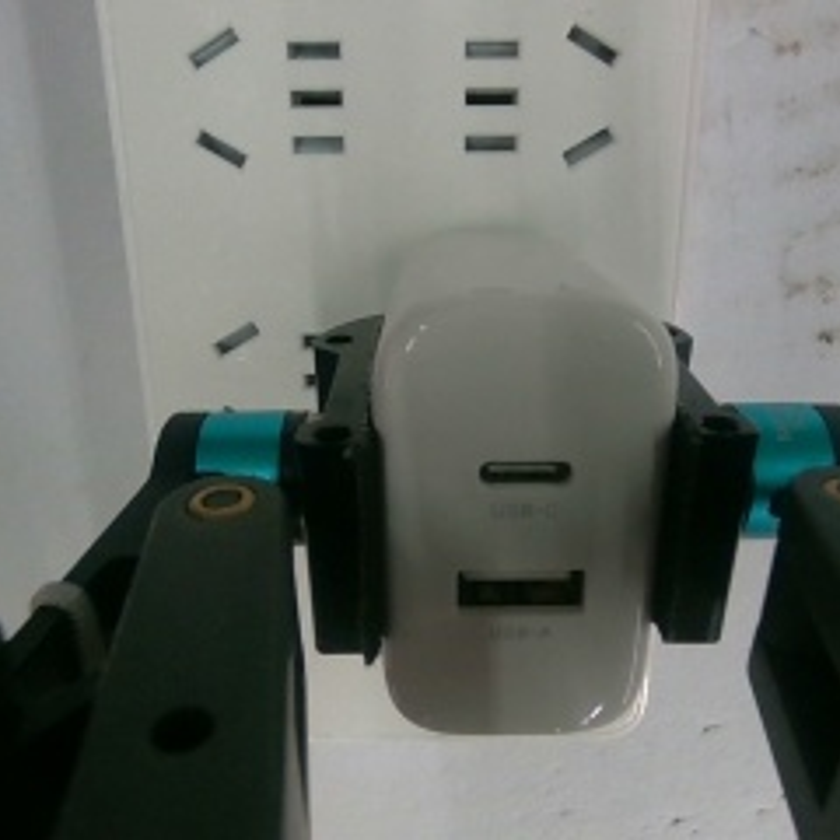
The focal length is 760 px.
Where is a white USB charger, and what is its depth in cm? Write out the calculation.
Location: (523, 509)
Endpoints: (386, 484), (659, 484)
Apparent span = 659 - 386 = 273 px
Actual span ≈ 3.2 cm
Depth = focal length × actual span / apparent span = 760 × 3.2 / 273 = 8.9 cm
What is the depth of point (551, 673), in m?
0.097
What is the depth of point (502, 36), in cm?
10.6
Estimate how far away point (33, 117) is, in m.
0.138
